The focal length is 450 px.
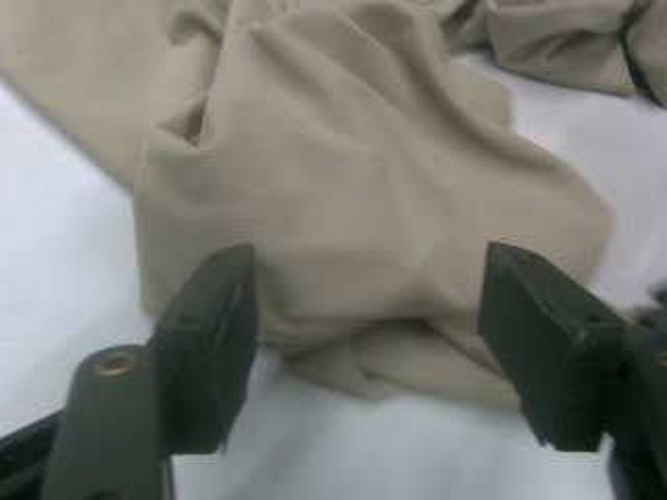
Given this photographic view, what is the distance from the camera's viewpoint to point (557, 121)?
210 mm

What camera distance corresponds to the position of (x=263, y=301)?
0.347ft

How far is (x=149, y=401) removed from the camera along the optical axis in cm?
5.9

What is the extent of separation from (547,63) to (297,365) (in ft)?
0.644

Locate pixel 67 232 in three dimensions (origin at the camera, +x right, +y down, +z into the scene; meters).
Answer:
(-0.087, -0.006, 0.146)

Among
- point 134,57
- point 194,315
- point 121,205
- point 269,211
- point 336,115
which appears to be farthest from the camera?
point 134,57

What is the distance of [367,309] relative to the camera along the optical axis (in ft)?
0.344

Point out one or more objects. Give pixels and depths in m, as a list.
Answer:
- fabric (353, 188): 0.112 m

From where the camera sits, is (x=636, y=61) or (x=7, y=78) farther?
(x=636, y=61)

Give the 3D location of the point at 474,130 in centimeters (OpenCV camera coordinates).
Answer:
(5.1, -4.3, 16.5)

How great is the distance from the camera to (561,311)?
74 mm

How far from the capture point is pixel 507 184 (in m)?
0.162

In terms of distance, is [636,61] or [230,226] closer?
[230,226]

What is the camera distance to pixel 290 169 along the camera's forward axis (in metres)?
0.107

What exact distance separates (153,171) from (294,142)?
0.034 meters

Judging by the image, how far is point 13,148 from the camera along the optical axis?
16.2 centimetres

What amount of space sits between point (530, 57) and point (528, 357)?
0.194m

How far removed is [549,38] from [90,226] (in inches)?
8.64
